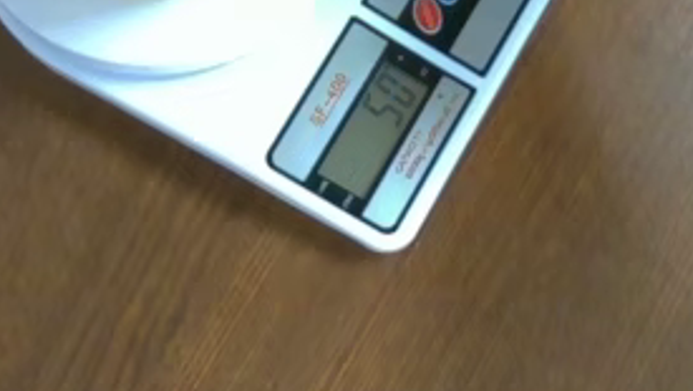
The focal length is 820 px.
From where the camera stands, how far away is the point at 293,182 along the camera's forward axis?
0.310 m

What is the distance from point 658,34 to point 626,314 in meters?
0.121

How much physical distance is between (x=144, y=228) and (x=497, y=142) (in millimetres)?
144

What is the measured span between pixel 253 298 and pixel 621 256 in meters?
0.146

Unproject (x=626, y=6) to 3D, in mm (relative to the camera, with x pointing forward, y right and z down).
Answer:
(345, 119, -80)

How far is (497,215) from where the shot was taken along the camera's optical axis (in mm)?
324

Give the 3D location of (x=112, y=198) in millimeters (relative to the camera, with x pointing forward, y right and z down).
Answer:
(334, -91, 2)

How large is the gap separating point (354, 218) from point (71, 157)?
11.7cm

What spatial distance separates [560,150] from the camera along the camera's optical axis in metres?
0.329

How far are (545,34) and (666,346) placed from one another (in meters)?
0.138

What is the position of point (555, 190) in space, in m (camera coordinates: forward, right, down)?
(0.325, 0.085, -0.002)

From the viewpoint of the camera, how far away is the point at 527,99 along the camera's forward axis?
1.102ft

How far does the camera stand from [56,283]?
0.326m

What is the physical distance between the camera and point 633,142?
1.079 feet

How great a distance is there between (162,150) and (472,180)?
0.124m

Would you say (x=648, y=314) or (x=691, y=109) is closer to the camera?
(x=648, y=314)

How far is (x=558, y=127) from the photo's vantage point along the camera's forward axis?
0.332 metres

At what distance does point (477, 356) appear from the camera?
1.013 feet

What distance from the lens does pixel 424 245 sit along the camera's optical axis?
32.2 centimetres

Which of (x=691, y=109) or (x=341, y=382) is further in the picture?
(x=691, y=109)
